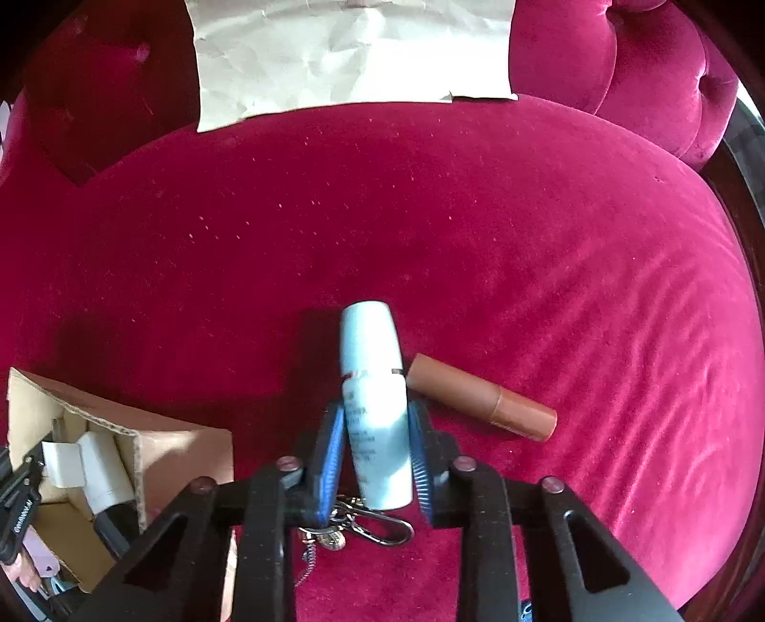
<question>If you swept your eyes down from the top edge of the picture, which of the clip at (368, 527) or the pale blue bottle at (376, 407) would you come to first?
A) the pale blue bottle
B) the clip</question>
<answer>A)</answer>
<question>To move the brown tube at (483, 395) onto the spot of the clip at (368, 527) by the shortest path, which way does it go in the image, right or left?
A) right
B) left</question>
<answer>B)</answer>
